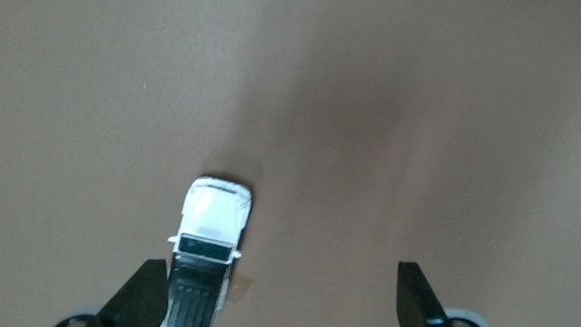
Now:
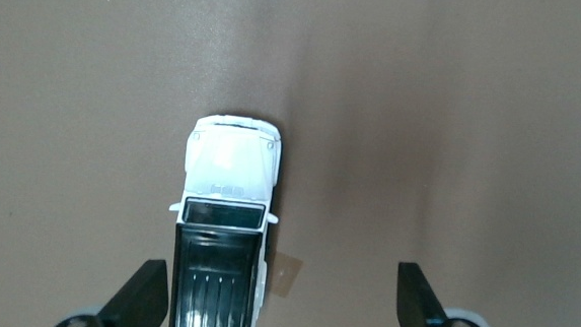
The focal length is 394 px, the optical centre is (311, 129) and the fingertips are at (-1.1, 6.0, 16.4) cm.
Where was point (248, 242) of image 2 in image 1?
[218, 270]
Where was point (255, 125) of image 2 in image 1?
[234, 189]
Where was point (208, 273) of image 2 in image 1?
[190, 287]
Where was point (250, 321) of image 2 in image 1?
[213, 319]
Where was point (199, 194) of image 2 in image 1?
[190, 232]
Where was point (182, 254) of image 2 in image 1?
[174, 272]
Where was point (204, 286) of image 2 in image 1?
[187, 295]
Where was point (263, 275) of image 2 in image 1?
[224, 288]
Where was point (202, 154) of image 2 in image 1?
[195, 206]
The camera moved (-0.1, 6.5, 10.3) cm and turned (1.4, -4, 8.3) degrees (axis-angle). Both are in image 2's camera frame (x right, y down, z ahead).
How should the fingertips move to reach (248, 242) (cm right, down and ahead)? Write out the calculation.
Match in image 1: (218, 270)
Lens distortion: small
Corrected for the turn = (218, 270) rotated by (-1.4, 4, -8.3) degrees = (268, 289)
Disparity in y = 289 - 242 = 47 px
Pixels from centre = 289 - 129 = 160 px
Depth = (focal length * move down - pixels from centre * move ahead) / disparity = (394 * 6.5 - 160 * 10.3) / 47 = (2561 - 1648) / 47 = 913 / 47 = 19.4 cm
Right of the camera = (x - centre x) * depth / focal length = (248 - 311) * 19.4 / 394 = -3.1 cm
Down from the camera = (y - centre y) * depth / focal length = (242 - 129) * 19.4 / 394 = 5.6 cm
From the fingertips = (right, down, depth) - fingertips = (-3.1, 5.6, 19.4) - (-1.1, 6.0, 16.4) = (-2.0, -0.4, 3.0) cm
If I closed now, would that point be between the fingertips? no
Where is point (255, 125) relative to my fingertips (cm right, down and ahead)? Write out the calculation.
Match in image 1: (234, 189)
Lens distortion: small
Corrected for the turn = (234, 189) rotated by (-1.4, 4, -8.3) degrees = (272, 207)
Disparity in y = 207 - 125 = 82 px
Pixels from centre = 207 - 129 = 78 px
Depth = (focal length * move down - pixels from centre * move ahead) / disparity = (394 * 6.5 - 78 * 10.3) / 82 = (2561 - 803.4) / 82 = 1757.6 / 82 = 21.4 cm
Right of the camera = (x - centre x) * depth / focal length = (255 - 311) * 21.4 / 394 = -3.0 cm
Down from the camera = (y - centre y) * depth / focal length = (125 - 129) * 21.4 / 394 = -0.2 cm
From the fingertips = (right, down, depth) - fingertips = (-3.0, -0.2, 21.4) - (-1.1, 6.0, 16.4) = (-1.9, -6.2, 5.0) cm
If I closed now, would that point be between the fingertips? no
